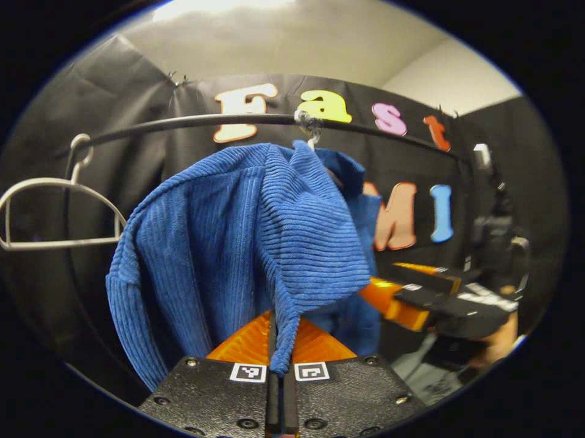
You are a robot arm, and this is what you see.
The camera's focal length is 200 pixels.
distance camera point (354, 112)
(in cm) 70.1 cm
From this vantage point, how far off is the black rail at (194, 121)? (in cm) 19.2 cm
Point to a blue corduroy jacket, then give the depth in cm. (230, 231), 11.4 cm
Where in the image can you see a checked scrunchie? Not in frame
